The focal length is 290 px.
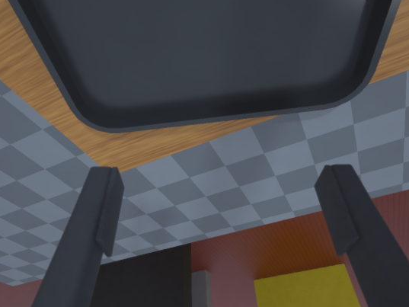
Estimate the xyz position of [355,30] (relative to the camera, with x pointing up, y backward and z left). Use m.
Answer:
(0.108, -0.257, -0.133)

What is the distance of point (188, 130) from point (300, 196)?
226mm

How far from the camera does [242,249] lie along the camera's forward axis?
2175 mm

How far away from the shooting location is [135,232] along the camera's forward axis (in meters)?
0.528

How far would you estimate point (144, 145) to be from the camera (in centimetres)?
35.6

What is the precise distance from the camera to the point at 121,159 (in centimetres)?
37.5

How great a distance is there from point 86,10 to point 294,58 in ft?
0.620

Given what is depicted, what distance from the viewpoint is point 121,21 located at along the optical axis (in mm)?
239

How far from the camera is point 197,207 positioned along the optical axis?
473 millimetres

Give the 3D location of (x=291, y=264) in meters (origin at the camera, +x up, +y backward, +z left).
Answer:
(-0.907, -2.429, -0.706)

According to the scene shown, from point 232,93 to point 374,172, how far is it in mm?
259

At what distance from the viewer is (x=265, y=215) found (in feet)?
1.639

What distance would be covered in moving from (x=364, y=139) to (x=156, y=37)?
28.4cm

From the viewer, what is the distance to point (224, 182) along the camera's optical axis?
425 mm

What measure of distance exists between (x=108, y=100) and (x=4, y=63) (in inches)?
3.94

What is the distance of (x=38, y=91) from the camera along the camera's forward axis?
29.0 cm

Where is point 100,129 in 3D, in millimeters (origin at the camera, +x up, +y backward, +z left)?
(25, -305, 112)
